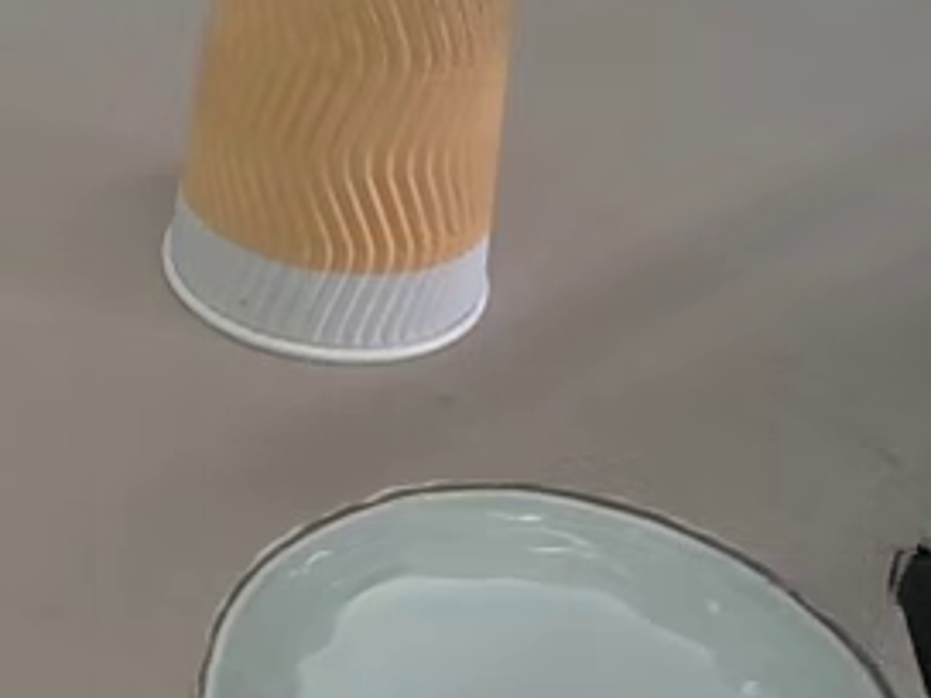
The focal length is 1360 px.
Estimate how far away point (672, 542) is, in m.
0.111
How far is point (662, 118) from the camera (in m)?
0.384
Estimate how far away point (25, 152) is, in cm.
32.1
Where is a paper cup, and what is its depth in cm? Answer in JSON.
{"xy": [326, 241], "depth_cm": 26.0}
